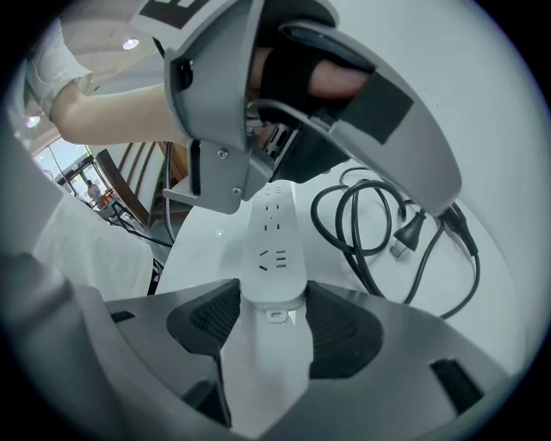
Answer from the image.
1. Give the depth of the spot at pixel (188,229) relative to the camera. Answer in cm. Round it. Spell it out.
twenty centimetres
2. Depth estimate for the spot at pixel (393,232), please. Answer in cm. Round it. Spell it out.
thirteen centimetres
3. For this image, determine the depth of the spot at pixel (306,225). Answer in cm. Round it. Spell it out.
seventeen centimetres
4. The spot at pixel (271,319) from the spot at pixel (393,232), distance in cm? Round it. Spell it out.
seventeen centimetres
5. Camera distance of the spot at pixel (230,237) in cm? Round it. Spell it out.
seventeen centimetres
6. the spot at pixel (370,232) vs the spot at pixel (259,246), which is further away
the spot at pixel (370,232)
